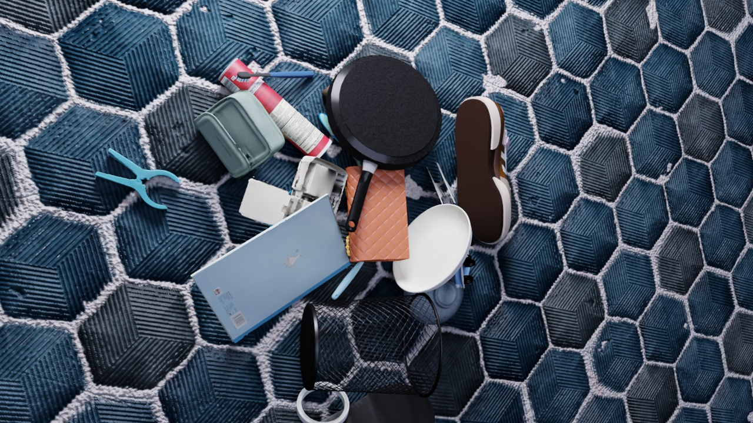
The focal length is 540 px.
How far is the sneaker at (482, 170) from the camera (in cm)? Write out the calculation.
Opposite edges: (477, 96), (487, 244)
True size across the line of sight ≈ 30.2 cm
Apparent size = √((487 - 477)² + (244 - 96)²) = 148 px
Distance from the camera = focal length · true size / apparent size = 540 · 30.2 / 148 = 110.2 cm
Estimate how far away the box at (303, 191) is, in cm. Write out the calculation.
Opposite edges: (242, 199), (346, 182)
True size across the line of sight ≈ 18.1 cm
Apparent size = √((346 - 242)² + (199 - 182)²) = 105 px
Distance from the camera = focal length · true size / apparent size = 540 · 18.1 / 105 = 93.1 cm
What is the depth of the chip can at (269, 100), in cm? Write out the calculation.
Opposite edges: (226, 67), (324, 152)
True size across the line of sight ≈ 22.8 cm
Apparent size = √((324 - 226)² + (152 - 67)²) = 130 px
Distance from the camera = focal length · true size / apparent size = 540 · 22.8 / 130 = 94.7 cm
